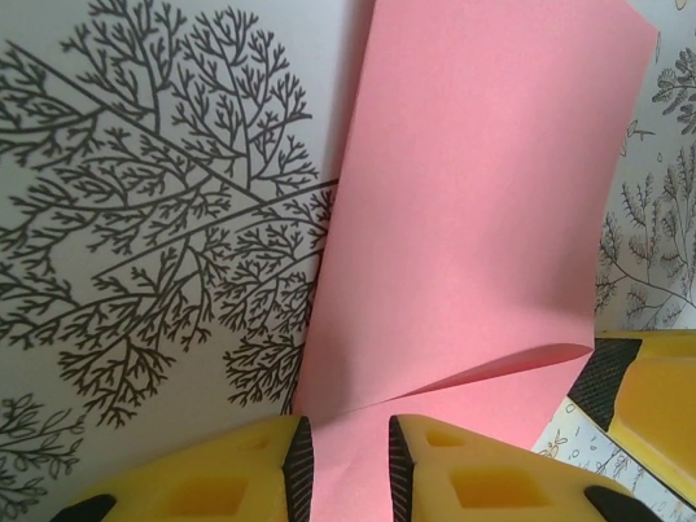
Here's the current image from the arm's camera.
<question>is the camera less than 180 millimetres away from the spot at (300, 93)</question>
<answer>Yep.</answer>
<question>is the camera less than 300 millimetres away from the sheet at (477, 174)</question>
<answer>Yep.</answer>
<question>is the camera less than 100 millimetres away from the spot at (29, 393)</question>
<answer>Yep.</answer>
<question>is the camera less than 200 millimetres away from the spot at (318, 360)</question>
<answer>Yep.</answer>
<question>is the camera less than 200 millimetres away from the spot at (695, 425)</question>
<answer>Yep.</answer>
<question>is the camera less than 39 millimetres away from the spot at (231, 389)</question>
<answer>Nope.</answer>
